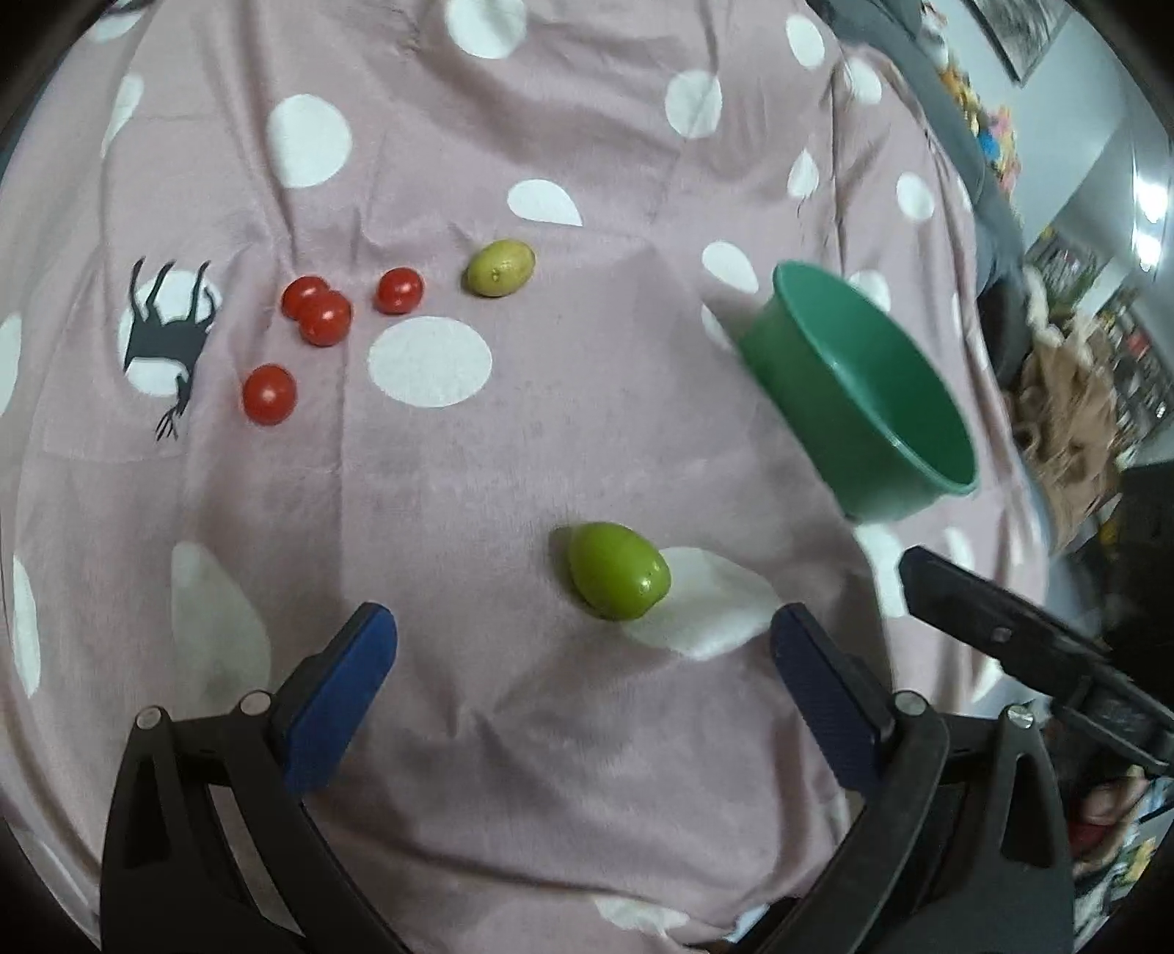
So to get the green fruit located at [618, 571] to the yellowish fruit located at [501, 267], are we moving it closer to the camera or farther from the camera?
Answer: farther
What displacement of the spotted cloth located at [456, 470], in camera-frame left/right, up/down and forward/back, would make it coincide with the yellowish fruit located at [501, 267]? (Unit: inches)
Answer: 0.2 inches right; 5.0 inches up; 2.2 inches forward
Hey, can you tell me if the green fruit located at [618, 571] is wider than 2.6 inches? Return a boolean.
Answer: false
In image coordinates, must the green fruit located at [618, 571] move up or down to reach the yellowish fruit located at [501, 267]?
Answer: up
